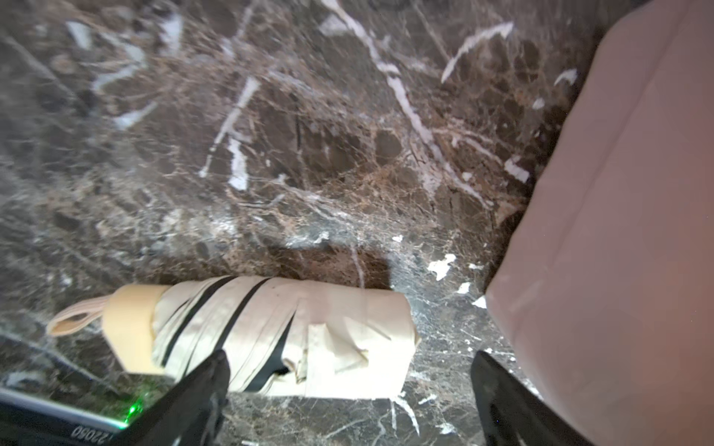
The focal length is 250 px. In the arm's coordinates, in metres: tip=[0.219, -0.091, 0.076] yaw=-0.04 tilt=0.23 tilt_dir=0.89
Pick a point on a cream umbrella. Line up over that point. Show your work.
Cream umbrella: at (328, 327)
Where the gripper would land: (341, 317)
Gap right in the image ≈ -0.006 m
Gap up in the image ≈ -0.002 m
Image right, in the arm's axes = (cos(yaw), sin(yaw)) = (cos(-0.04), sin(-0.04)) = (0.999, -0.040)
Image up, in the arm's axes = (-sin(yaw), cos(yaw)) = (0.040, 0.999)
Move = gap right × image right + gap up × image up = -0.006 × (0.999, -0.040) + (-0.002) × (0.040, 0.999) = (-0.006, -0.002) m
Goal = tip + move = (0.219, -0.091) + (-0.006, -0.002) = (0.213, -0.093) m
Length of the move = √((-0.006)² + (-0.002)²) = 0.006 m
Lined up before the move (within 0.02 m)? 0.006 < 0.02, so yes
